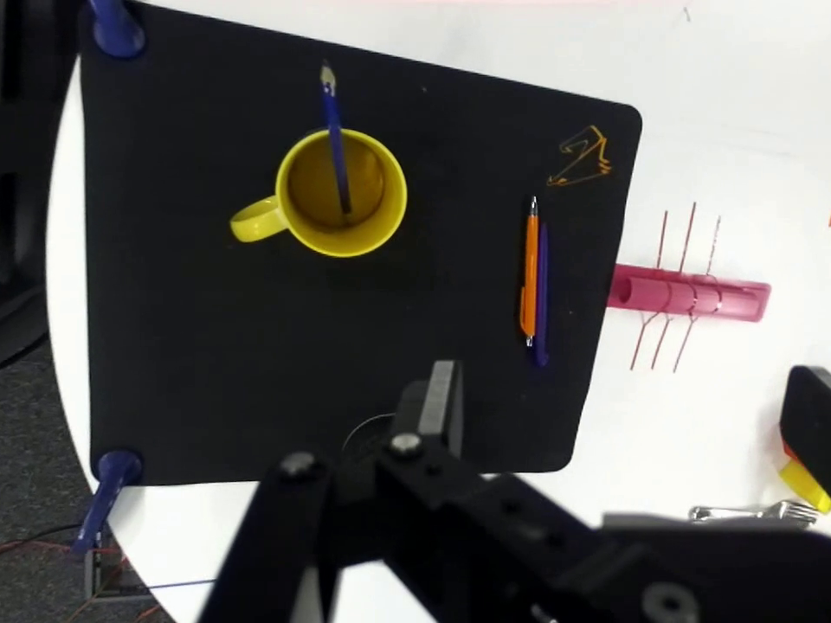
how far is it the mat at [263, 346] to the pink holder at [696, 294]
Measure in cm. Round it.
40 centimeters
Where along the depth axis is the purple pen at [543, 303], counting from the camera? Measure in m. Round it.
0.55 meters
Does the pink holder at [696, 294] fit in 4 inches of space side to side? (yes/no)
yes
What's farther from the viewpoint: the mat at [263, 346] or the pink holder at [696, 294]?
the pink holder
